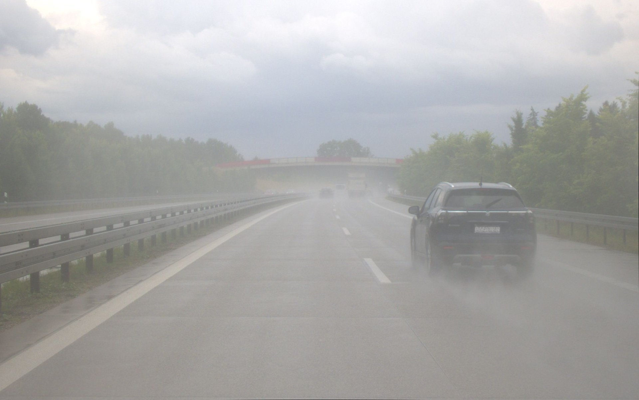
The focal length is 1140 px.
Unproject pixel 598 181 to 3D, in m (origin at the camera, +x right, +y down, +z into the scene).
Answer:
(10.59, -0.53, 42.96)

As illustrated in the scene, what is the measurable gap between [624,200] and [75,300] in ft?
101

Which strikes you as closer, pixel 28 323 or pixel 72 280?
pixel 28 323

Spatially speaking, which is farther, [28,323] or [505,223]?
[505,223]

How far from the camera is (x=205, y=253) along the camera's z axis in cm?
2491

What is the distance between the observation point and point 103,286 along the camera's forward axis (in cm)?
1713

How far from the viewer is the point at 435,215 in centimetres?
1652

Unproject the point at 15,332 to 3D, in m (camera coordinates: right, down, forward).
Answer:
(-3.11, 1.39, 11.75)

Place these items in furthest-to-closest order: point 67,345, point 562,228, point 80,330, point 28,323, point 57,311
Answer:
point 562,228 > point 57,311 > point 28,323 > point 80,330 > point 67,345

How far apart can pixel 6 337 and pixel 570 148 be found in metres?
42.0

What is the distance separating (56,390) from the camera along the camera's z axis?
8037mm

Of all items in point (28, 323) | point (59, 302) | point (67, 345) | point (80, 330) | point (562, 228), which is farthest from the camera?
point (562, 228)

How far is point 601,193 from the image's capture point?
142 ft

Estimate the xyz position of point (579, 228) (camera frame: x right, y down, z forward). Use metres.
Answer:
(3.77, 0.47, 16.42)

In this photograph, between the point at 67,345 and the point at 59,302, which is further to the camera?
the point at 59,302

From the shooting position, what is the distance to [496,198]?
16563 millimetres

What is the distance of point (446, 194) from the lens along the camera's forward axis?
54.8ft

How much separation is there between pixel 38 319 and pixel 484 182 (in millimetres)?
6789

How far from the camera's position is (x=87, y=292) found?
16278 mm

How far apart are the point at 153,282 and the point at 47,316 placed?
4.49 metres

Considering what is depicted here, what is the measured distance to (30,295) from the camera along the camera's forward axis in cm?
1610

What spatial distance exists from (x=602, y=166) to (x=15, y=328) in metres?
35.8

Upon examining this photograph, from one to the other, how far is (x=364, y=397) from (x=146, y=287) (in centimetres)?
912
